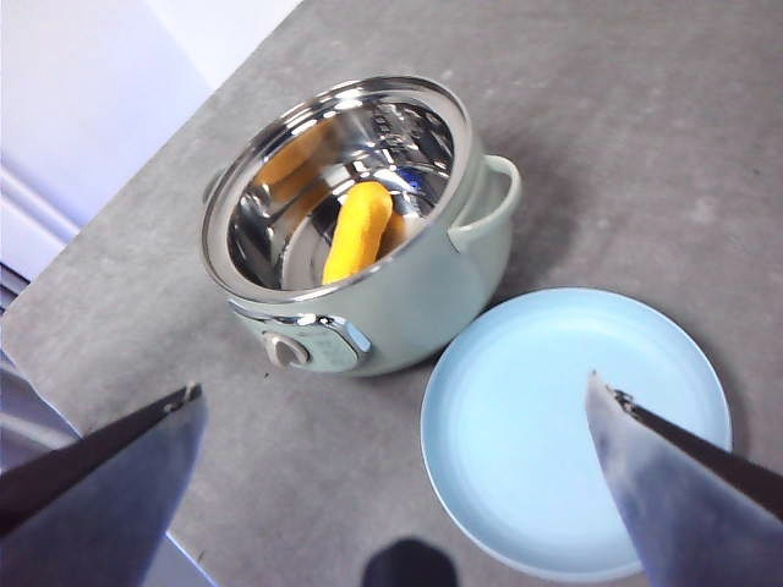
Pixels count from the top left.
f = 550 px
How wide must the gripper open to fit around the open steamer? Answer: 217 millimetres.
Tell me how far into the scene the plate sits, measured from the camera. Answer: 385 millimetres.
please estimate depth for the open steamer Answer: 391 millimetres.
